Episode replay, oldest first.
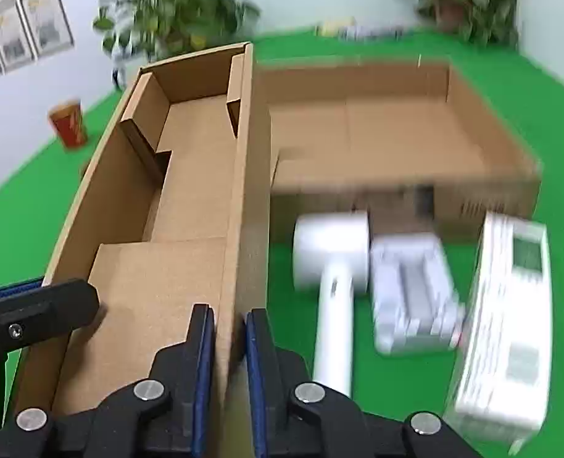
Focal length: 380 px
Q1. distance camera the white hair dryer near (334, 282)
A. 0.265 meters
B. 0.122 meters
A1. A

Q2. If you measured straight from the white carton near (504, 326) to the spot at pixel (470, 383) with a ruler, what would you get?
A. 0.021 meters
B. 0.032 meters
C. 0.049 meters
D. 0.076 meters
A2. C

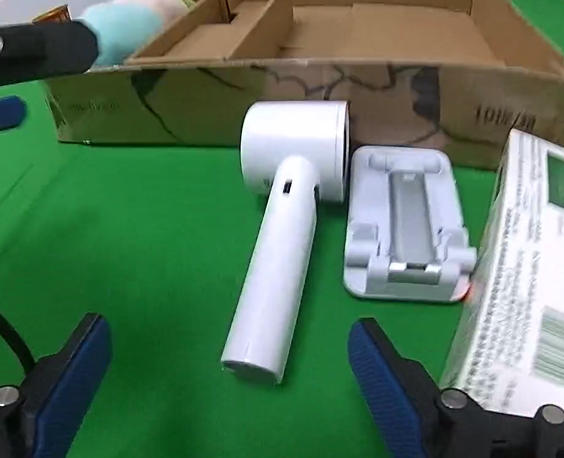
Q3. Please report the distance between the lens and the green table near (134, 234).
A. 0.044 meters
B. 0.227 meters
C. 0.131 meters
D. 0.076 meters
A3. B

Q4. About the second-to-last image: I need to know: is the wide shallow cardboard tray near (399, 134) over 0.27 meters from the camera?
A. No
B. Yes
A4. B

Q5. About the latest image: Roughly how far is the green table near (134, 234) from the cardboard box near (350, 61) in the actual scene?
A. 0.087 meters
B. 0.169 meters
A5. B

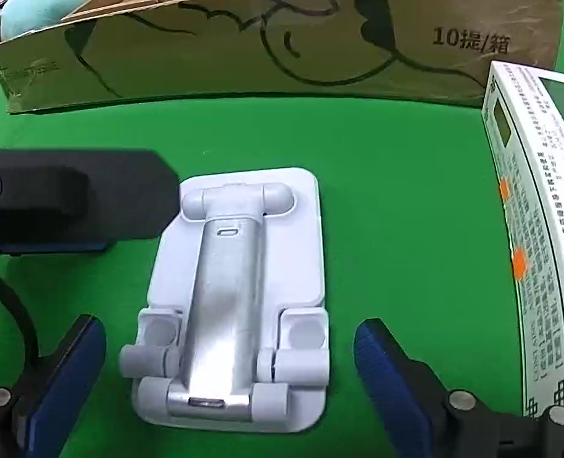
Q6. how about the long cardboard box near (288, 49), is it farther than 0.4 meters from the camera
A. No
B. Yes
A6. A

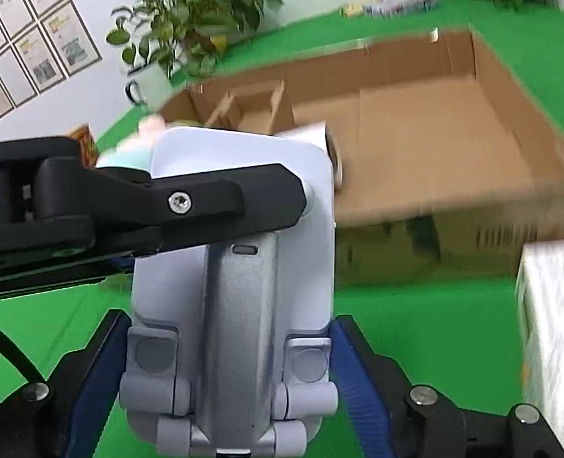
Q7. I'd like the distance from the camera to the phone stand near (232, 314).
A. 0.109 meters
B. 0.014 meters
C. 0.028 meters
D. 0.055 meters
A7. A

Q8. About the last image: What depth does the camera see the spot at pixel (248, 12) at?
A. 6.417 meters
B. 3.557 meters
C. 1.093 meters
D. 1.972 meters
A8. C

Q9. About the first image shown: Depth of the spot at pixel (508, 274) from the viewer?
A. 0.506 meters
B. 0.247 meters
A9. B

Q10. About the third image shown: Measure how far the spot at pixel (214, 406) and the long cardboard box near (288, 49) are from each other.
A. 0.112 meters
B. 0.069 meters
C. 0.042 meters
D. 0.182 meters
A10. D

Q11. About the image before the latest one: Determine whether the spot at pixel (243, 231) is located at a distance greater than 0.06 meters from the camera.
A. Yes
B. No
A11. A

